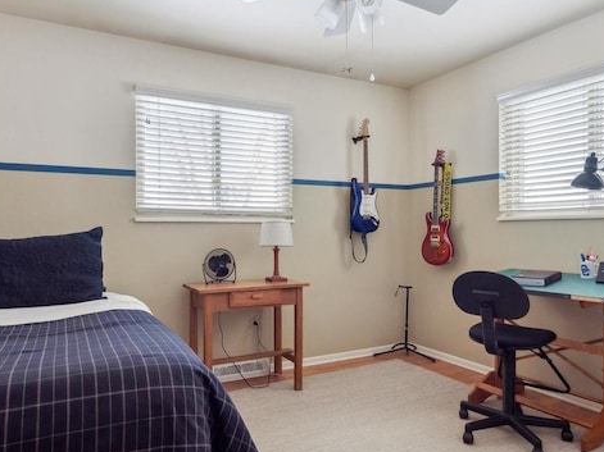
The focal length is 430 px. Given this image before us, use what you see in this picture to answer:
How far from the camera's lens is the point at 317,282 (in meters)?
3.62

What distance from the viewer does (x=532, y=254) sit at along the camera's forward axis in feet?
10.0

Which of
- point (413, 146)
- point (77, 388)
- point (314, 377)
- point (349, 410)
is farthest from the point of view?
point (413, 146)

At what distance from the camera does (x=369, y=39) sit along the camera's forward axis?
9.93ft

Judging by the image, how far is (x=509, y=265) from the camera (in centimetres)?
319

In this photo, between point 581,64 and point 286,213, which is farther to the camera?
point 286,213

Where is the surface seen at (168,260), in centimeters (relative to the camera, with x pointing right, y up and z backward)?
(-95, -25, -306)

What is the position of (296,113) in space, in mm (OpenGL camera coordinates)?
(-45, 924, -3568)

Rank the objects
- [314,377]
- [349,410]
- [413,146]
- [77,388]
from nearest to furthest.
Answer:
[77,388], [349,410], [314,377], [413,146]

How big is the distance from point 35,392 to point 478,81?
351 centimetres

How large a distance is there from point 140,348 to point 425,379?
2439 millimetres

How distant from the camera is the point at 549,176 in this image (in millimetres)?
2997

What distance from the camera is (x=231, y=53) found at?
10.7 feet

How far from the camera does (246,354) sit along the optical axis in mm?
3262

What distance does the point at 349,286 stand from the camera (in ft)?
12.4

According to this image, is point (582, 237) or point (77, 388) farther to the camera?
point (582, 237)

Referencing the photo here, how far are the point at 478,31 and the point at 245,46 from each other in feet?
5.27

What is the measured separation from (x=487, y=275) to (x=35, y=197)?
8.84ft

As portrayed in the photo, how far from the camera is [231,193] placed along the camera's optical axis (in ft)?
10.8

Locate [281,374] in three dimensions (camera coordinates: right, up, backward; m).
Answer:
(-0.16, -1.15, -3.31)

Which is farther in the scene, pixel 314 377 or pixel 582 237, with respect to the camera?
pixel 314 377

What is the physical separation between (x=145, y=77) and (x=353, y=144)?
175 centimetres

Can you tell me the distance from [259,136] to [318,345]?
1.78 meters
